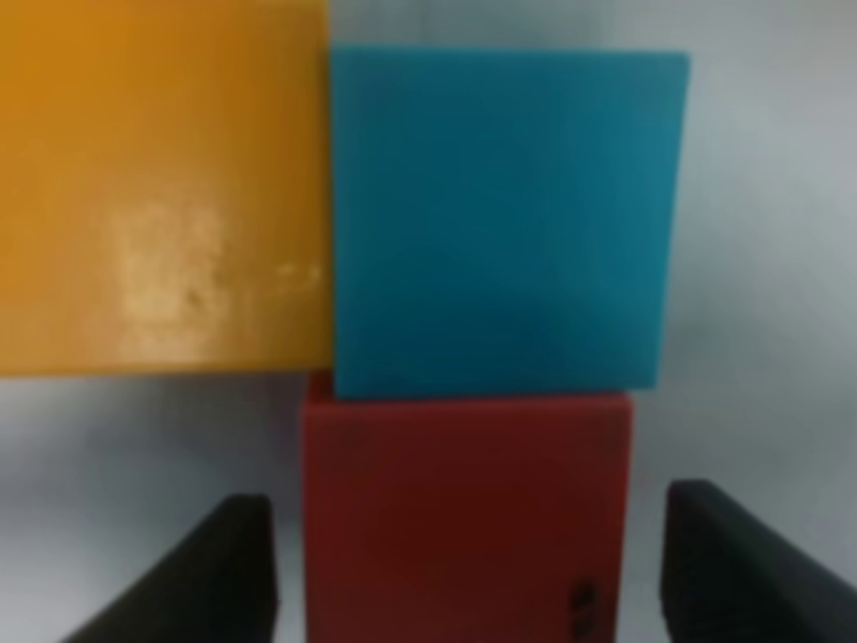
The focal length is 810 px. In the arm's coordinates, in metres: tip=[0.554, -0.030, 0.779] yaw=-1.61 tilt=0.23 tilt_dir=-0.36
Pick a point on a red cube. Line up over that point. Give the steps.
Red cube: pixel (462, 515)
Going straight down, the gripper lands at: (448, 525)
Offset right in the picture ~ 0.000 m
Offset up in the picture ~ 0.009 m
Picture right, in the arm's axes = (cos(yaw), sin(yaw)) = (cos(-1.61), sin(-1.61)) = (-0.039, -0.999)
Picture up, in the arm's axes = (-sin(yaw), cos(yaw)) = (0.999, -0.039)
Move = offset right * picture right + offset up * picture up = 0.000 * (-0.039, -0.999) + 0.009 * (0.999, -0.039) = (0.009, 0.000) m
Target = tip + move = (0.554, -0.030) + (0.009, 0.000) = (0.563, -0.030) m
Distance to move = sqrt(0.009**2 + 0.000**2) = 0.009 m
Already lined up (within 0.02 m)? 0.009 < 0.02, so yes
